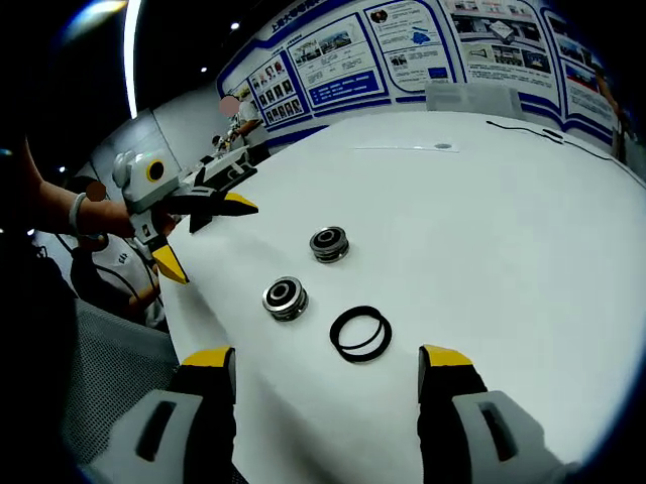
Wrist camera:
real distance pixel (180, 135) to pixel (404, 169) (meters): 4.506
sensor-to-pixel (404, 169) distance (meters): 0.350
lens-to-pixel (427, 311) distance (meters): 0.152
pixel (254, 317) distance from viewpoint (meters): 0.206
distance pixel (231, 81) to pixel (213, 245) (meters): 4.087
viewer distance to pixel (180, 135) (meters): 2.991
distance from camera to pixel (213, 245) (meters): 0.369
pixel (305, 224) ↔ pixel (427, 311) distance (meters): 0.211
